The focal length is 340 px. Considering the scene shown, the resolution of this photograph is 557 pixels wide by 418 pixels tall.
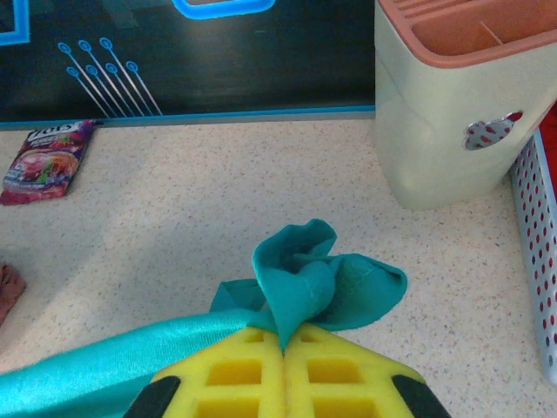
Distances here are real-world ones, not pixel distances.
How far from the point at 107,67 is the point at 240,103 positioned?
0.681 feet

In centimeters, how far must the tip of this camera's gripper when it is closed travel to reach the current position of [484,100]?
24.7

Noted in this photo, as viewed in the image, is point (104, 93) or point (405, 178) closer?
point (405, 178)

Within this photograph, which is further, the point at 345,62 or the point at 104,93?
the point at 104,93

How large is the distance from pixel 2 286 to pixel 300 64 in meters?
0.484

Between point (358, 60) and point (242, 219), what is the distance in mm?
256

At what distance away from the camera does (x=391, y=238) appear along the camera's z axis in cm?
38.0

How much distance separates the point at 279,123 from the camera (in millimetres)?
504

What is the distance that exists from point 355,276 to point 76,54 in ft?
1.885

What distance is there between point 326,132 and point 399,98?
0.192m

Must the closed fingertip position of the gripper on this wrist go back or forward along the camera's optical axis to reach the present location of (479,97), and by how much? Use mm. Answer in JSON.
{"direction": "forward", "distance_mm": 153}

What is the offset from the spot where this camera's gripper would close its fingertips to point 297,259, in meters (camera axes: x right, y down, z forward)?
(0.005, -0.018, 0.026)

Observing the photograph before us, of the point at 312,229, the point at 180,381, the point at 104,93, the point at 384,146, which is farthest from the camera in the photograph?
the point at 104,93

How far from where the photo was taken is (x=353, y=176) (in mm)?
431

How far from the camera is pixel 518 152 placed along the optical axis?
324mm

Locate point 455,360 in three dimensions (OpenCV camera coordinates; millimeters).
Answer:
(160, 135, 308)

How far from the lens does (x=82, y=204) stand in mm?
503

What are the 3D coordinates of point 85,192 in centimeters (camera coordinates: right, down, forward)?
(-29.4, -3.0, 51.2)

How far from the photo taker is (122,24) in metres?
0.451

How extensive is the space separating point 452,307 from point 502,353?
2.10 inches

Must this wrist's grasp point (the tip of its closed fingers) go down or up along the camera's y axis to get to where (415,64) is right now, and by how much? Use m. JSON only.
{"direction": "up", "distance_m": 0.138}

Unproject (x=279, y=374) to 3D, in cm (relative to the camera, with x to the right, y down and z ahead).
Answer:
(0.0, 3.0, 6.4)

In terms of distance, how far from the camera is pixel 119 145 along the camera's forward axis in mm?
551

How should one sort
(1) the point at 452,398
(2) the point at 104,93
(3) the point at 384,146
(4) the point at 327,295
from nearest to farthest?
(4) the point at 327,295
(1) the point at 452,398
(3) the point at 384,146
(2) the point at 104,93

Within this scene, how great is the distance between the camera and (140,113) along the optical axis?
58.9cm

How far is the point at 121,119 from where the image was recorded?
0.596m

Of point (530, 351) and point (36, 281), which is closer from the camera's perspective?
point (530, 351)
